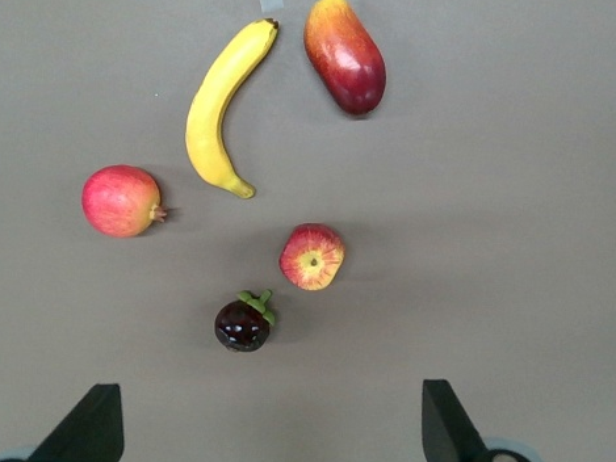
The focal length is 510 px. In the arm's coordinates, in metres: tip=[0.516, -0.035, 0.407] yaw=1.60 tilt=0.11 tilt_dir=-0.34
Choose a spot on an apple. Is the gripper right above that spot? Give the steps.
Apple: pixel (313, 251)
Where the gripper would land: (313, 184)
Error right in the picture ~ 0.000 m
Error up in the picture ~ -0.060 m
Picture right, in the arm's axes = (cos(yaw), sin(yaw)) = (cos(1.60), sin(1.60)) = (-0.029, 1.000)
Picture up, in the arm's axes = (-sin(yaw), cos(yaw)) = (-1.000, -0.029)
Move = error right * picture right + error up * picture up = 0.000 * (-0.029, 1.000) + (-0.060) * (-1.000, -0.029) = (0.060, 0.002) m
Goal = tip + move = (0.516, -0.035) + (0.060, 0.002) = (0.576, -0.033) m
Length of the move = sqrt(0.060**2 + 0.002**2) = 0.060 m
Lined up (within 0.02 m)? 0.060 >= 0.02, so no
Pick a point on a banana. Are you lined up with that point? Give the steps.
Banana: pixel (252, 43)
Where the gripper would land: (313, 184)
Error right in the picture ~ -0.058 m
Error up in the picture ~ 0.150 m
Picture right, in the arm's axes = (cos(yaw), sin(yaw)) = (cos(1.60), sin(1.60)) = (-0.029, 1.000)
Picture up, in the arm's axes = (-sin(yaw), cos(yaw)) = (-1.000, -0.029)
Move = error right * picture right + error up * picture up = -0.058 * (-0.029, 1.000) + 0.150 * (-1.000, -0.029) = (-0.148, -0.062) m
Goal = tip + move = (0.516, -0.035) + (-0.148, -0.062) = (0.368, -0.097) m
Length of the move = sqrt((-0.148)**2 + (-0.062)**2) = 0.160 m
Lined up (within 0.02 m)? 0.160 >= 0.02, so no
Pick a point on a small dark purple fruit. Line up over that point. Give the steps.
Small dark purple fruit: pixel (243, 320)
Where the gripper would land: (313, 184)
Error right in the picture ~ -0.077 m
Error up in the picture ~ -0.141 m
Picture right, in the arm's axes = (cos(yaw), sin(yaw)) = (cos(1.60), sin(1.60)) = (-0.029, 1.000)
Picture up, in the arm's axes = (-sin(yaw), cos(yaw)) = (-1.000, -0.029)
Move = error right * picture right + error up * picture up = -0.077 * (-0.029, 1.000) + (-0.141) * (-1.000, -0.029) = (0.143, -0.073) m
Goal = tip + move = (0.516, -0.035) + (0.143, -0.073) = (0.659, -0.108) m
Length of the move = sqrt(0.143**2 + (-0.073)**2) = 0.161 m
Already lined up (within 0.02 m)? 0.161 >= 0.02, so no
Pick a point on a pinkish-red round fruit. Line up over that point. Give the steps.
Pinkish-red round fruit: pixel (121, 196)
Where the gripper would land: (313, 184)
Error right in the picture ~ -0.194 m
Error up in the picture ~ 0.002 m
Picture right, in the arm's axes = (cos(yaw), sin(yaw)) = (cos(1.60), sin(1.60)) = (-0.029, 1.000)
Picture up, in the arm's axes = (-sin(yaw), cos(yaw)) = (-1.000, -0.029)
Move = error right * picture right + error up * picture up = -0.194 * (-0.029, 1.000) + 0.002 * (-1.000, -0.029) = (0.004, -0.194) m
Goal = tip + move = (0.516, -0.035) + (0.004, -0.194) = (0.520, -0.229) m
Length of the move = sqrt(0.004**2 + (-0.194)**2) = 0.194 m
Already lined up (within 0.02 m)? 0.194 >= 0.02, so no
